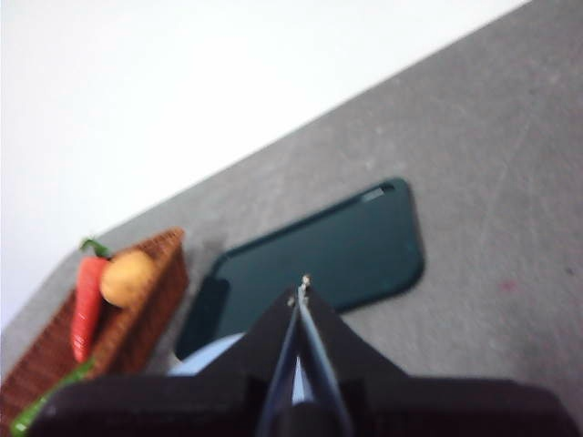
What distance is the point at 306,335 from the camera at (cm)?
Approximately 10.7 cm.

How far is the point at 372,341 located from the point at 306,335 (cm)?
Approximately 21.2 cm.

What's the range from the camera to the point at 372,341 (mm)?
Approximately 303 mm.

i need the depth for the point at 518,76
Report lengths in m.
Approximately 0.475 m.

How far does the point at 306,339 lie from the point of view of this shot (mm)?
Approximately 107 mm.

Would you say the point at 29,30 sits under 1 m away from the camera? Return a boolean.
True

